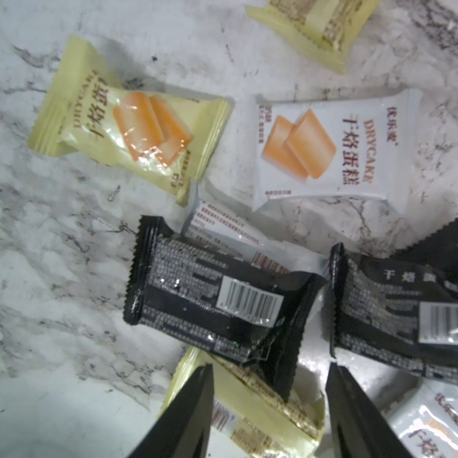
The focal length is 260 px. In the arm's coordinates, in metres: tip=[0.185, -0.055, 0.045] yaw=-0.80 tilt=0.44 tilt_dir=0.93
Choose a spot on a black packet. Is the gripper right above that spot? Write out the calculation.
Black packet: pixel (216, 313)
Going straight down, the gripper lands at: (269, 354)
Error right in the picture: about -0.023 m
Error up in the picture: about 0.017 m
Picture right, in the arm's axes = (cos(yaw), sin(yaw)) = (cos(-0.80), sin(-0.80)) = (0.697, -0.717)
Picture up, in the arm's axes = (-sin(yaw), cos(yaw)) = (0.717, 0.697)
Move = error right * picture right + error up * picture up = -0.023 * (0.697, -0.717) + 0.017 * (0.717, 0.697) = (-0.004, 0.028) m
New position = tip + move = (0.185, -0.055) + (-0.004, 0.028) = (0.181, -0.027) m
Distance to move = sqrt((-0.004)^2 + 0.028^2) = 0.028 m
Lined up (within 0.02 m)? 0.028 >= 0.02, so no
